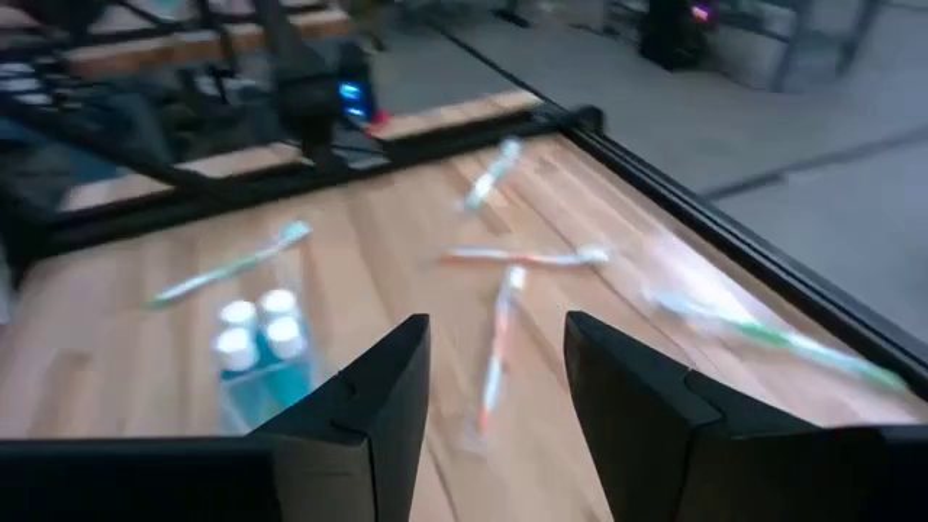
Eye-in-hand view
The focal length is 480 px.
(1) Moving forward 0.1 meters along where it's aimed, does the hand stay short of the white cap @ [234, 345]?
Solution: yes
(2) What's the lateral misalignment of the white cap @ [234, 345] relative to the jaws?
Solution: Just about 16.4 centimeters to the left.
